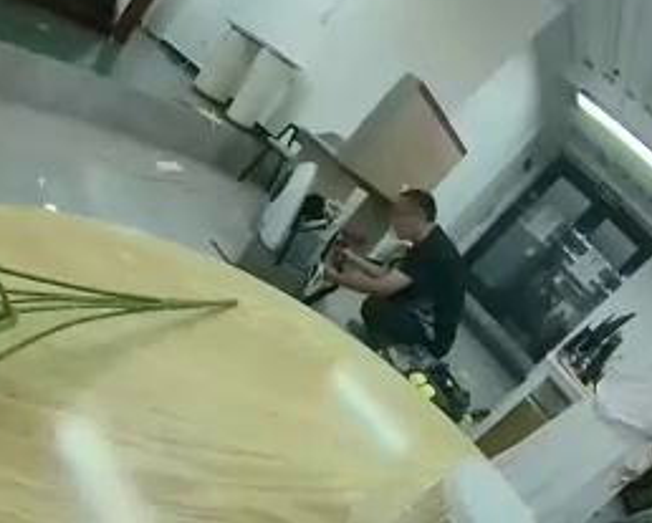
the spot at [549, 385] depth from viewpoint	1560 mm
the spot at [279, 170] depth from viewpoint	3817 mm
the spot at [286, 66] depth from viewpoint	3755 mm
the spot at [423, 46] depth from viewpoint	3358 mm
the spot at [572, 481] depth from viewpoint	949 mm
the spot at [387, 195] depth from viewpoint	2705 mm
